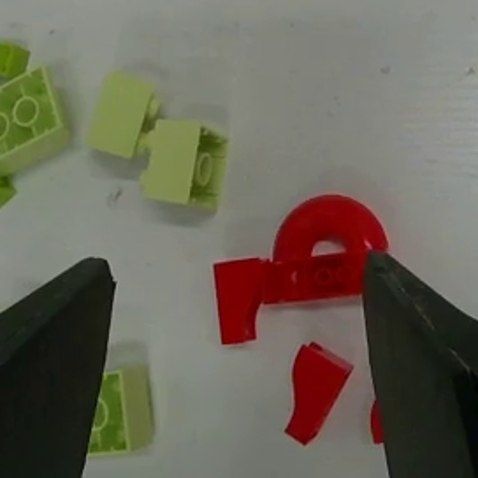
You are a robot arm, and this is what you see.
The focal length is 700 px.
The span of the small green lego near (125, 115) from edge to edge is 2 centimetres.
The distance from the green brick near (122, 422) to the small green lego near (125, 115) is 12 centimetres.
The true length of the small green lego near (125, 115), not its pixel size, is 3 centimetres.
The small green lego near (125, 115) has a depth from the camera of 28 centimetres.
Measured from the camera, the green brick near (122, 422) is 27 centimetres away.
